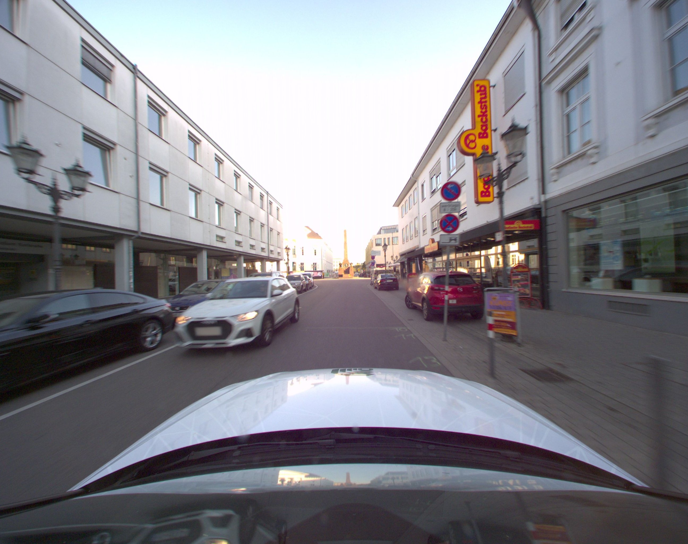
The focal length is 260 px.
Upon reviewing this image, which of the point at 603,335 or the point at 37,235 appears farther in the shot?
the point at 37,235

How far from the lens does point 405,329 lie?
6824 millimetres

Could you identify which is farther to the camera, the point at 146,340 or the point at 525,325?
the point at 525,325

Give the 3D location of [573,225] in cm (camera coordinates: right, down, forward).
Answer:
(748, -147, 857)

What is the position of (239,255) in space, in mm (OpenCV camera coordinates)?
(-10542, -1410, 24867)

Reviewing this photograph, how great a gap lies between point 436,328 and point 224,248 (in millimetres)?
18901

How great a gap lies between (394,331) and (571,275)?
7633mm

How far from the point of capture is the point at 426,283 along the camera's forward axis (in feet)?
27.8

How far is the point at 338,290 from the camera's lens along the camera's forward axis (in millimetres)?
23311

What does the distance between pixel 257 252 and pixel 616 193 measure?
1062 inches

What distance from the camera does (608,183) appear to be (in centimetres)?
684

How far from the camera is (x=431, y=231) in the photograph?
22.6 meters

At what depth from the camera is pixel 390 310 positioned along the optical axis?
1019 centimetres

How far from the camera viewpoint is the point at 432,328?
23.4 ft

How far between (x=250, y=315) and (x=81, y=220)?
9677 mm

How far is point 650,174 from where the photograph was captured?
5.89m

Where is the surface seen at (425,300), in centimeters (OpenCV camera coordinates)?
(243, 94, 820)

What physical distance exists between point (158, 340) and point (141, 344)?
0.40 metres

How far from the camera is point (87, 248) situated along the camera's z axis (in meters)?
13.7

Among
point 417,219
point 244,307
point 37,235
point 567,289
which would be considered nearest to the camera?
point 244,307

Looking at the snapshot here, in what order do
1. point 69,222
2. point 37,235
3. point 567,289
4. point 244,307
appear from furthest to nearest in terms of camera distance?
point 37,235, point 69,222, point 567,289, point 244,307

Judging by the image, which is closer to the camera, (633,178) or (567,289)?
(633,178)

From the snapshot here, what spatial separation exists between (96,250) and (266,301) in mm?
14495
